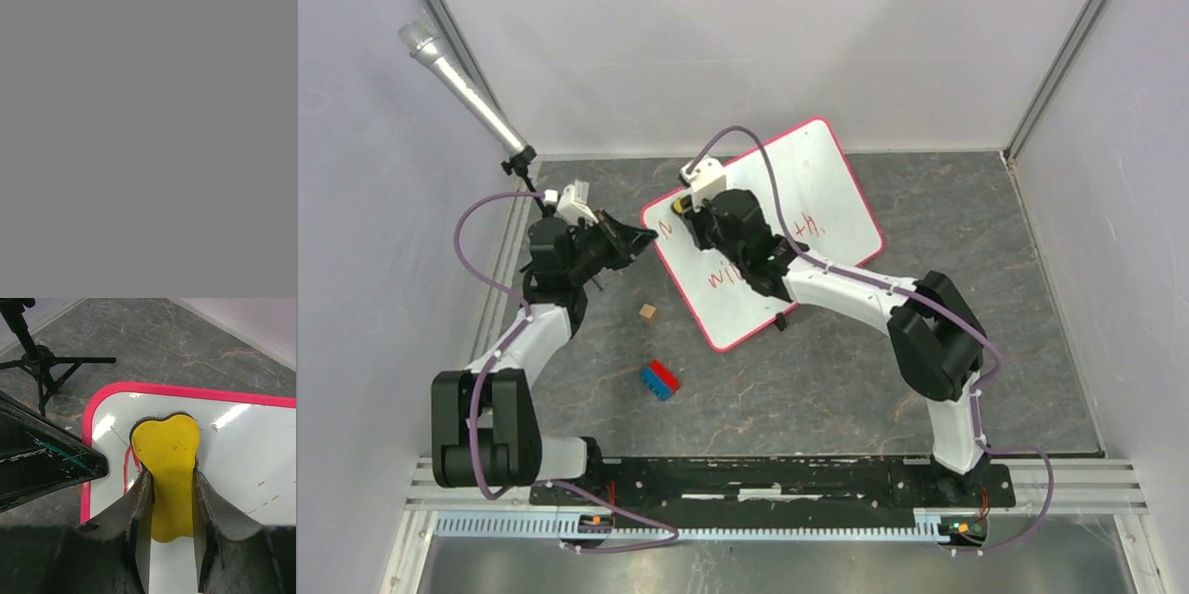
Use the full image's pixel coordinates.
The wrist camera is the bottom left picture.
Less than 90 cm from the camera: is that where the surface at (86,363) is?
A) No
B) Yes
B) Yes
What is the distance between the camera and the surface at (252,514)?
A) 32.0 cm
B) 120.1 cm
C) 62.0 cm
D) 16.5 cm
D) 16.5 cm
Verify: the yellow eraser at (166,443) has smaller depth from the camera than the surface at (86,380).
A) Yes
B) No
A) Yes
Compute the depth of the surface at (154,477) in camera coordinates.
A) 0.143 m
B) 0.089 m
A) 0.143 m
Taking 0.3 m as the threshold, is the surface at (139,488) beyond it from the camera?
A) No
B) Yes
A) No
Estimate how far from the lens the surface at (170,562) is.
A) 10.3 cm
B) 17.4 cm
B) 17.4 cm
